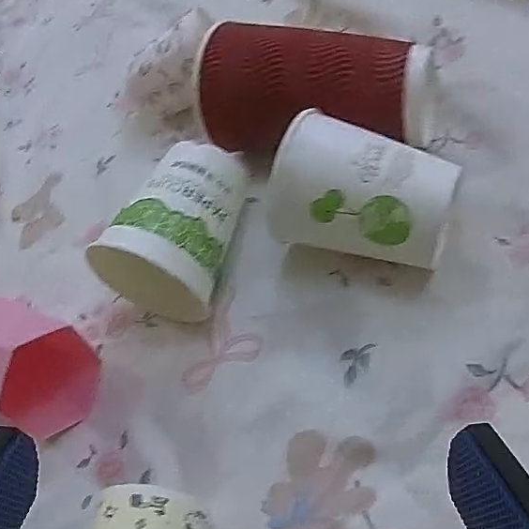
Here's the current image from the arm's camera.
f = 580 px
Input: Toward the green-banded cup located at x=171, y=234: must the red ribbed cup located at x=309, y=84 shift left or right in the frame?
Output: Left
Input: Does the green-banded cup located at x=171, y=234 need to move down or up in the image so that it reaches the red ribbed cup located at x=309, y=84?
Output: Up
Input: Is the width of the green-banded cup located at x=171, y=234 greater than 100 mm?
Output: No
